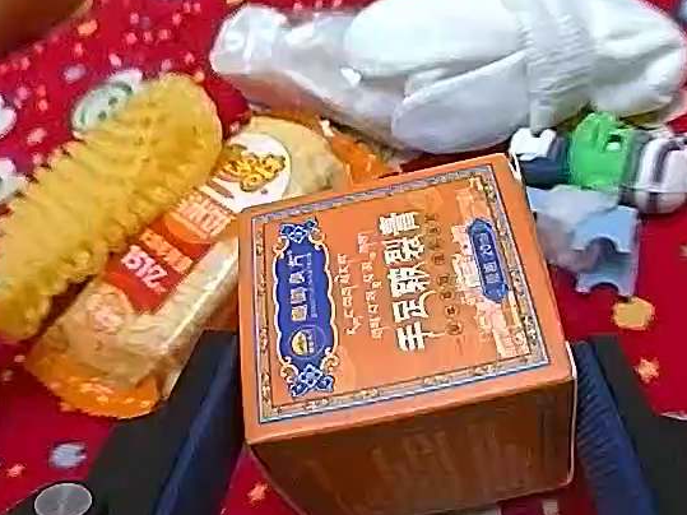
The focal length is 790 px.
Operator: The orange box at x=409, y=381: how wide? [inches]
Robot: Maybe 1.8 in.
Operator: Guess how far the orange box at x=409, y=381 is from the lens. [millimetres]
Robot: Close to 103 mm.
